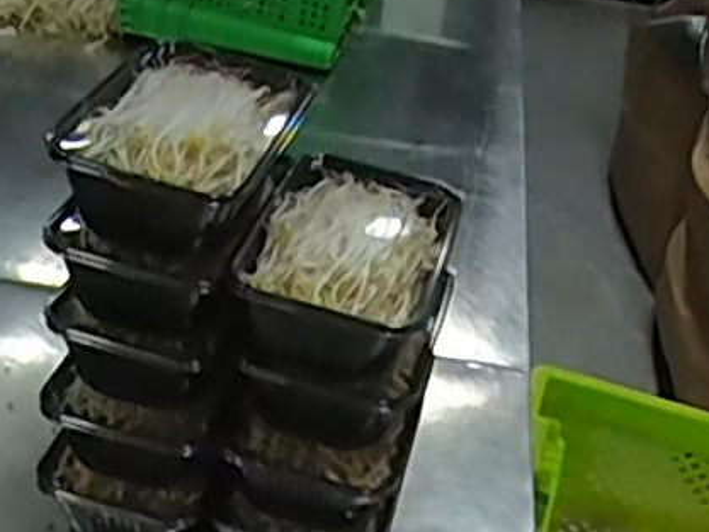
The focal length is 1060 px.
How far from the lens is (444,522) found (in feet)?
2.73

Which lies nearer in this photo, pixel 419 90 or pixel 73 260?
pixel 73 260

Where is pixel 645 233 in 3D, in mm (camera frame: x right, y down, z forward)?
(669, -74, 2449)

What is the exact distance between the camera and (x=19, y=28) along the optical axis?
147.7 cm

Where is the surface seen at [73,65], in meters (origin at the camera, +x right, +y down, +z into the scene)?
(-0.395, -0.283, 1.489)

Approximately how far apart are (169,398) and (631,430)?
56.3cm

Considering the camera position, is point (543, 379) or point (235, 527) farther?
point (543, 379)

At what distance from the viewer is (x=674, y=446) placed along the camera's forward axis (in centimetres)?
110.4

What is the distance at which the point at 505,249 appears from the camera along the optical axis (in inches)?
45.91

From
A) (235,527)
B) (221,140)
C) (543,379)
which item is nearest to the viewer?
(221,140)

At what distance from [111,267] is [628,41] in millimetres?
2432

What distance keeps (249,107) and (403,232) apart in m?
0.13

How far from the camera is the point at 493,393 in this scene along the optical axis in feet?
3.16

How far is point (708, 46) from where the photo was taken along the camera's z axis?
84.60 inches

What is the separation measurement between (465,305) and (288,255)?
0.46 meters

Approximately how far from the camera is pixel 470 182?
1.26 m

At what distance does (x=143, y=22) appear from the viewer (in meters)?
1.47

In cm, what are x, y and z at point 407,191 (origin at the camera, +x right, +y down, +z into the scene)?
(3.7, -5.2, 73.6)

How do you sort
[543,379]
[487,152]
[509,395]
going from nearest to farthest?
[509,395] < [543,379] < [487,152]

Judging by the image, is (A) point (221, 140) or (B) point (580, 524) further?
(B) point (580, 524)

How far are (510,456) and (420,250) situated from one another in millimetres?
290

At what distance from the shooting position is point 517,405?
96.3 cm

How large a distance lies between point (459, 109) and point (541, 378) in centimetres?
47.3
